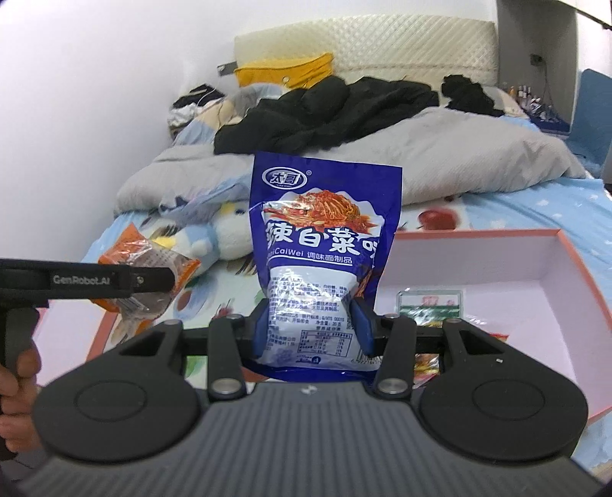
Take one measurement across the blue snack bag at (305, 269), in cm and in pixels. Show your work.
Real size ≈ 7.1 cm
Endpoints: (256, 264), (379, 277)
Apparent size = √((379 - 256)² + (277 - 264)²) = 124 px
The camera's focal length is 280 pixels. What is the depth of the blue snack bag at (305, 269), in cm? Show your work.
Distance = focal length × real size / apparent size = 280 × 7.1 / 124 = 16.0 cm
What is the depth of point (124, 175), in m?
1.31
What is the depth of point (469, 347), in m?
0.07
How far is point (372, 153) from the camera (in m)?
0.69
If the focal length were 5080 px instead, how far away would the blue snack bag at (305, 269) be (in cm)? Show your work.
Distance = focal length × real size / apparent size = 5080 × 7.1 / 124 = 290.9 cm
